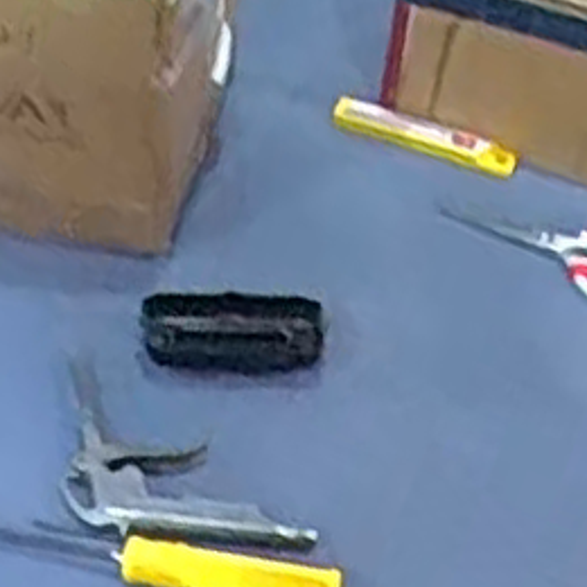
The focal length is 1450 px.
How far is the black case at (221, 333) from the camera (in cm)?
90.3
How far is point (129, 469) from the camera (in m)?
0.80
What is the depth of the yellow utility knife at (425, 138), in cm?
107.3
